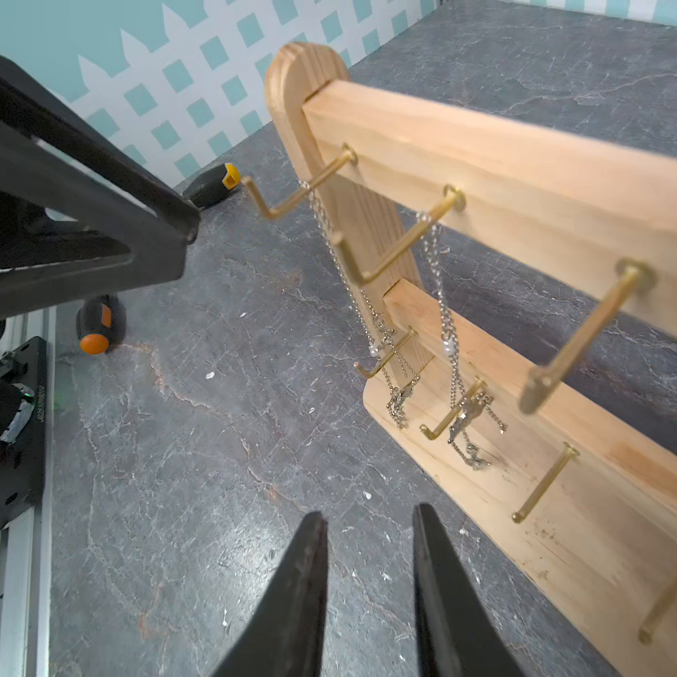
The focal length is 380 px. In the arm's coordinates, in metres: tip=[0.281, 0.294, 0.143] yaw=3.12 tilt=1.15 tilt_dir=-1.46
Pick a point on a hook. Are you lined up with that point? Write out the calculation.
Hook: at (637, 276)
Where the gripper would land if lowered straight down: (443, 599)
Offset right in the picture ≈ 0.062 m
Offset up in the picture ≈ 0.029 m
Picture right, in the arm's axes = (cos(yaw), sin(yaw)) = (cos(3.12), sin(3.12)) = (-1.000, 0.022)
Picture up, in the arm's axes = (-sin(yaw), cos(yaw)) = (-0.022, -1.000)
Move = offset right × picture right + offset up × picture up = 0.062 × (-1.000, 0.022) + 0.029 × (-0.022, -1.000) = (-0.063, -0.028) m
Goal = tip + move = (0.281, 0.294) + (-0.063, -0.028) = (0.218, 0.266) m
Length of the move = √((-0.063)² + (-0.028)²) = 0.069 m
Lined up (within 0.02 m)? 0.069 ≥ 0.02, so no
